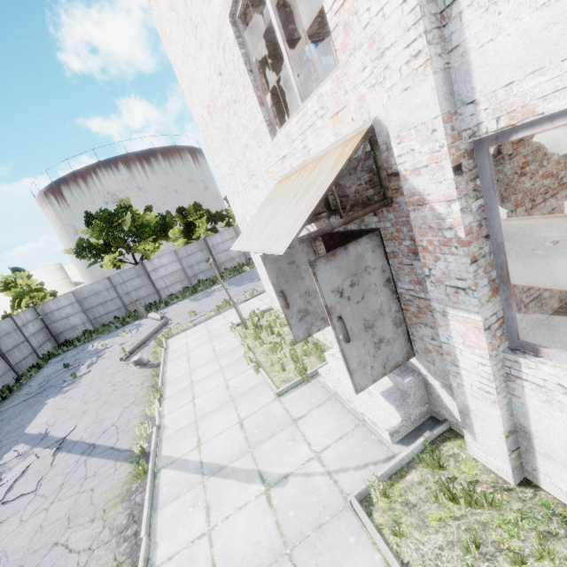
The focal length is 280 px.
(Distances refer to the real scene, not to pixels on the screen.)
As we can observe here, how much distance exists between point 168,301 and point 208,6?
1960 cm

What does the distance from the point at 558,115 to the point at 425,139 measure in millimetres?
888

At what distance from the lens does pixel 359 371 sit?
423 centimetres

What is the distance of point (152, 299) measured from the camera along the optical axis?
1010 inches

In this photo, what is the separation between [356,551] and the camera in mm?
3510

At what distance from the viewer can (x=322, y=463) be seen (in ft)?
15.7

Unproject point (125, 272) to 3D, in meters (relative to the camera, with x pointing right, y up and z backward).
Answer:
(-13.65, 0.96, -24.47)

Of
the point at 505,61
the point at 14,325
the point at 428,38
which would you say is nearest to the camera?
the point at 505,61

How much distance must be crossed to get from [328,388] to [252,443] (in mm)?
2004

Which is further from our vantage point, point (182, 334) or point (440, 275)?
point (182, 334)

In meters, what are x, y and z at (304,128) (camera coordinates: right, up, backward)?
(0.34, 2.51, -4.59)

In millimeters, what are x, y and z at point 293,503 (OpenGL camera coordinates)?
(156, -3370, -4340)

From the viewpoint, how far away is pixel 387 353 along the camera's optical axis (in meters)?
4.38

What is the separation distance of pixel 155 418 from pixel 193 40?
1012 centimetres

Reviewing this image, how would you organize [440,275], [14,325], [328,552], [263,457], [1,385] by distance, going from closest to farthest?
[440,275] < [328,552] < [263,457] < [1,385] < [14,325]

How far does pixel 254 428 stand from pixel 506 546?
4347mm

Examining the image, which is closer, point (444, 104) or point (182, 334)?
point (444, 104)

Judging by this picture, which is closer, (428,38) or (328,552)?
(428,38)

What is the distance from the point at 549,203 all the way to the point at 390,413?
13.0 feet

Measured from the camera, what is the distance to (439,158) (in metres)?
2.56

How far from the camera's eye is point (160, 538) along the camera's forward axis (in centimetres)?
461

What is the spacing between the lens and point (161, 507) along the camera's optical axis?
5156 millimetres

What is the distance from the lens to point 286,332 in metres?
10.0
